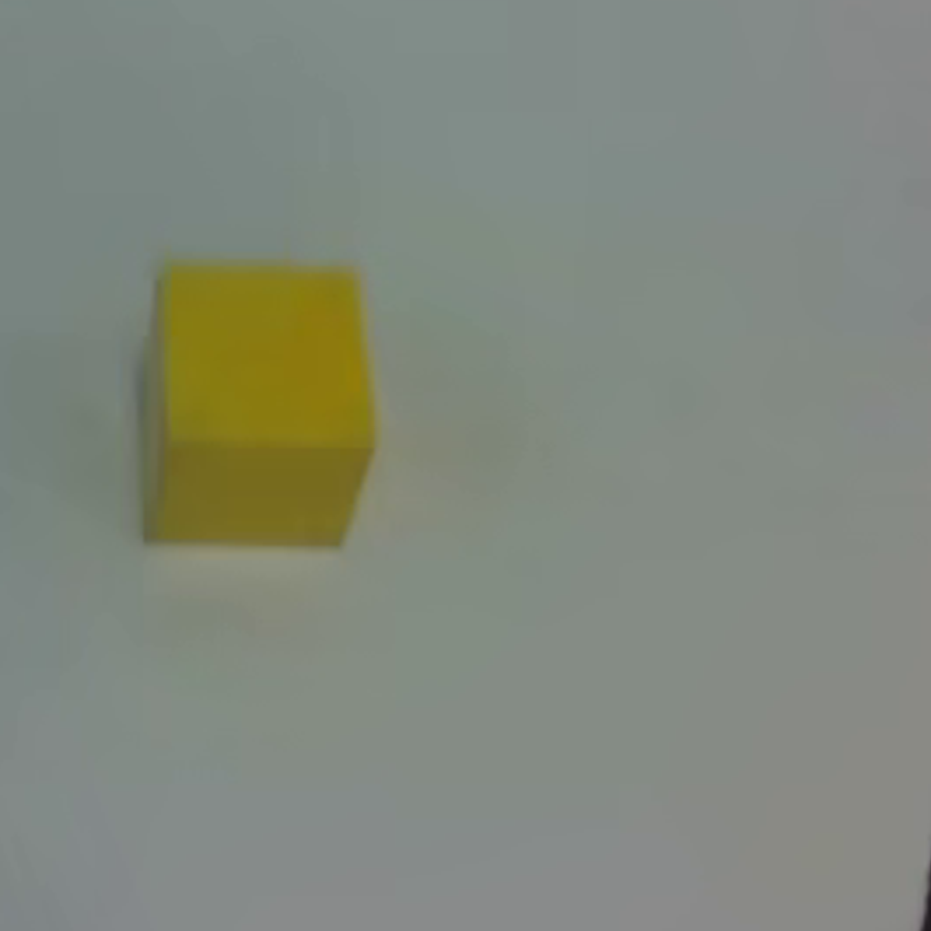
[request] would the yellow cube at (x=260, y=393) be more than 7 cm across
[reply] nope
[request] what depth is the yellow cube at (x=260, y=393) at
Tell me briefly.
[reply] Roughly 37.5 cm.
